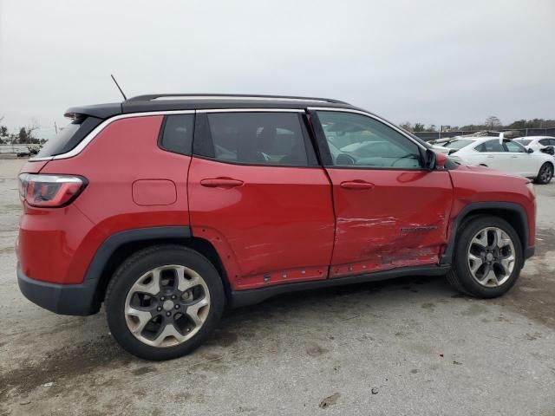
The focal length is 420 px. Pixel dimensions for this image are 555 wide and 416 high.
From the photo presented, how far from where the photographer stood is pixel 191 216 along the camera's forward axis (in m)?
2.79

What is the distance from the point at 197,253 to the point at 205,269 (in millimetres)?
126

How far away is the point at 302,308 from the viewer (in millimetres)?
3729

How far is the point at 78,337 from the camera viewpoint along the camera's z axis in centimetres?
323

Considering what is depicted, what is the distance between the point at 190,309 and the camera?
2.88 m

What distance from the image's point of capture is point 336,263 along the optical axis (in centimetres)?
330

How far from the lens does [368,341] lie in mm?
3102

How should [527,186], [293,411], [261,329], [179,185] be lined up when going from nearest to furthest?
[293,411] → [179,185] → [261,329] → [527,186]

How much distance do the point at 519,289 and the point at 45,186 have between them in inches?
168

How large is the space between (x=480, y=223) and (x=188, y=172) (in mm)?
2687

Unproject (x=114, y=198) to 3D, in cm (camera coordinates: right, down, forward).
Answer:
(-103, -6, 264)

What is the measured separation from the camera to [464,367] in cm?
275

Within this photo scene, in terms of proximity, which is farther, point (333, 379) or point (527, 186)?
point (527, 186)

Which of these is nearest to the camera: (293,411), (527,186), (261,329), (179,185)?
(293,411)

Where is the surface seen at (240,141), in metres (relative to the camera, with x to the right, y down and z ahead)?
(-0.27, -0.49, 3.06)

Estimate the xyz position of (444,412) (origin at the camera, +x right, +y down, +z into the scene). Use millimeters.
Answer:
(926, 1133, 2316)

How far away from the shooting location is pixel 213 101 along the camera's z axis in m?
3.09

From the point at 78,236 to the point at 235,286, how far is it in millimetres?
1105

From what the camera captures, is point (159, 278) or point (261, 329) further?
point (261, 329)

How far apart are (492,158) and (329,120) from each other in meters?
10.4

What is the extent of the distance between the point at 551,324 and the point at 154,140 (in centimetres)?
339

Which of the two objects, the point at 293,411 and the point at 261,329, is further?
the point at 261,329

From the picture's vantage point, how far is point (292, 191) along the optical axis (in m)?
3.05
